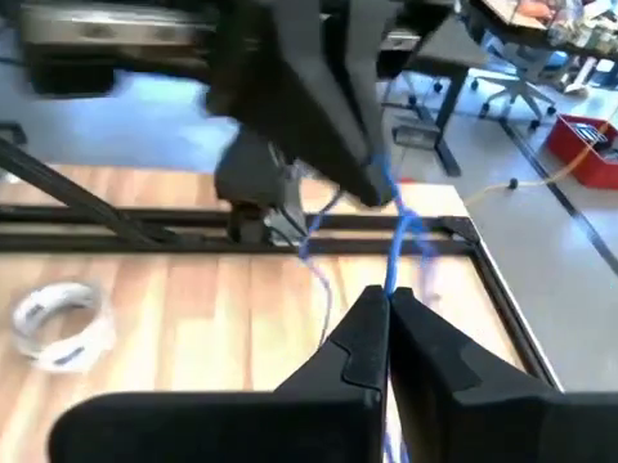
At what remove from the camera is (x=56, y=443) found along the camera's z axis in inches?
1.50

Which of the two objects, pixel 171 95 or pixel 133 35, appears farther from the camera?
pixel 171 95

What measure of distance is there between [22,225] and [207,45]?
570mm

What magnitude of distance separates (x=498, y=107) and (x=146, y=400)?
3445 millimetres

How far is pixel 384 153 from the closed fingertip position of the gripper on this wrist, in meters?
0.07

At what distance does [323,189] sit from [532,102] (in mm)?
2848

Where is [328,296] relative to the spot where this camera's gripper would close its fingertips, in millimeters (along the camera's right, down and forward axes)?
(8, 72, 474)

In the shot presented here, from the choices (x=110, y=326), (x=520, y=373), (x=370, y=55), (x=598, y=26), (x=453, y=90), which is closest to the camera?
(x=520, y=373)

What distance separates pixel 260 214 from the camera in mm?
580

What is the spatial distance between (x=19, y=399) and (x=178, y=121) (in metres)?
1.98

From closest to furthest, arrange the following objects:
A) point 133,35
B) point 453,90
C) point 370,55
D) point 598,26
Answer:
point 133,35 → point 370,55 → point 598,26 → point 453,90

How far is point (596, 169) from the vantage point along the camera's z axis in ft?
7.62

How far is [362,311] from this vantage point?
3.45 inches

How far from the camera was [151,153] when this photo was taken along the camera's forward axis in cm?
200.5

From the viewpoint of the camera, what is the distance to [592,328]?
162.1cm

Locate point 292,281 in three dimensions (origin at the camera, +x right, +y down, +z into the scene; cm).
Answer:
(-2.1, 7.0, 59.4)

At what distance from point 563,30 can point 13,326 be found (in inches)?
85.02

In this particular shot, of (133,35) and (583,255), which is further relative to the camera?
(583,255)

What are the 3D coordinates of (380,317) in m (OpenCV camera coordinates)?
(0.015, 0.017, 0.084)

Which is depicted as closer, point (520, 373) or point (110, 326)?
point (520, 373)

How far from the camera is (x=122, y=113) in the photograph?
2.20m

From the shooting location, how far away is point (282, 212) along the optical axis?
0.62 metres

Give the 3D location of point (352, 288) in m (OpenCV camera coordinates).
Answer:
(0.063, 0.083, 0.598)

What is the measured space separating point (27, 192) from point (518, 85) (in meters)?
3.16

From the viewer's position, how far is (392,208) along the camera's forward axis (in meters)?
0.72

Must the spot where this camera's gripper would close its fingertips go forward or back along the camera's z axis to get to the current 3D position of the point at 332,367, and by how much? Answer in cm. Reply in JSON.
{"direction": "back", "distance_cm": 4.3}

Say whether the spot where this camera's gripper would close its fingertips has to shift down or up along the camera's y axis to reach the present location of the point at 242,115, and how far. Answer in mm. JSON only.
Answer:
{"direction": "up", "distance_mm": 63}
